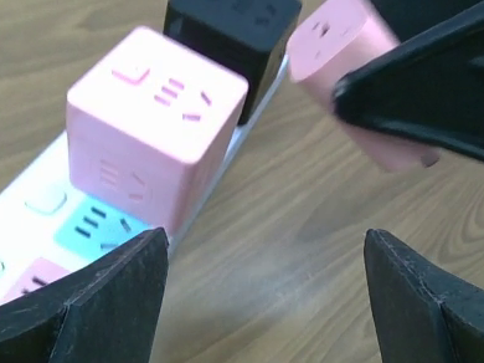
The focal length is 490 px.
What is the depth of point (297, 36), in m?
0.147
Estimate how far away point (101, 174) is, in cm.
21.6
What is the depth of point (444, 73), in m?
0.116
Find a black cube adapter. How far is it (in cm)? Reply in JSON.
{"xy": [227, 16], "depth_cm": 25.0}
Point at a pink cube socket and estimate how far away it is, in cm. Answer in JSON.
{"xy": [153, 113], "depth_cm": 19.7}
